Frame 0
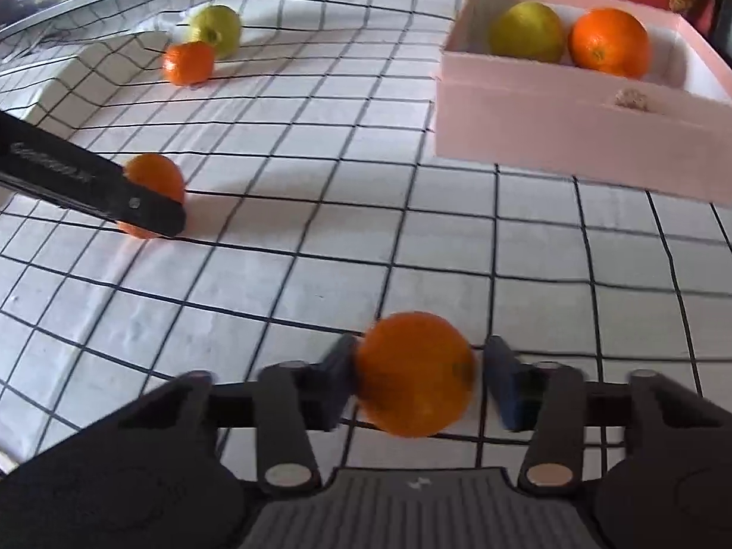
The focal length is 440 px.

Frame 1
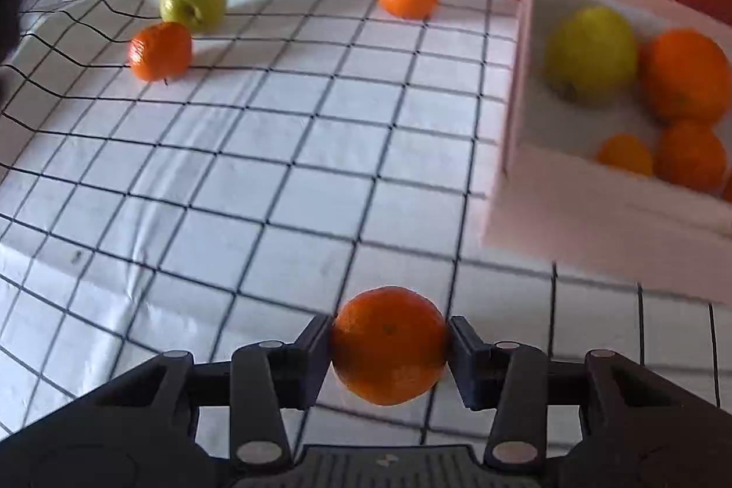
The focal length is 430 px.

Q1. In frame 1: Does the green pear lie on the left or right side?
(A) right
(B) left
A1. A

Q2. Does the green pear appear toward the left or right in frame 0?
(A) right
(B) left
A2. B

